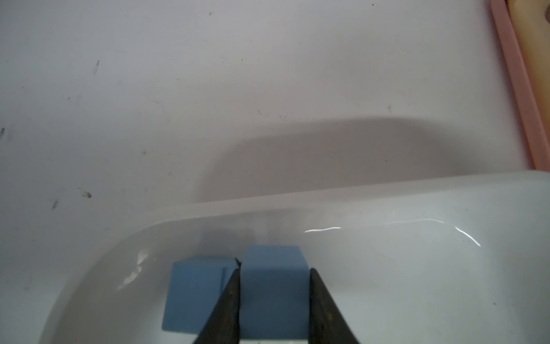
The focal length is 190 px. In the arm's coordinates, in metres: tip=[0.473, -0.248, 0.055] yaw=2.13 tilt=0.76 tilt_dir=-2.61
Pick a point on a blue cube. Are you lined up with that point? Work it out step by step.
Blue cube: at (274, 297)
Going straight down, the gripper lands at: (273, 277)
Offset right in the picture ≈ 0.000 m
Offset up in the picture ≈ -0.004 m
Picture right, in the arm's axes = (cos(yaw), sin(yaw)) = (cos(2.13), sin(2.13)) = (-0.531, 0.848)
Picture up, in the arm's axes = (-sin(yaw), cos(yaw)) = (-0.848, -0.531)
Move = offset right × picture right + offset up × picture up = 0.000 × (-0.531, 0.848) + (-0.004) × (-0.848, -0.531) = (0.003, 0.002) m
Goal = tip + move = (0.473, -0.248) + (0.003, 0.002) = (0.476, -0.246) m
Distance to move = √(0.003² + 0.002²) = 0.004 m
Lined up (within 0.02 m)? 0.004 < 0.02, so yes
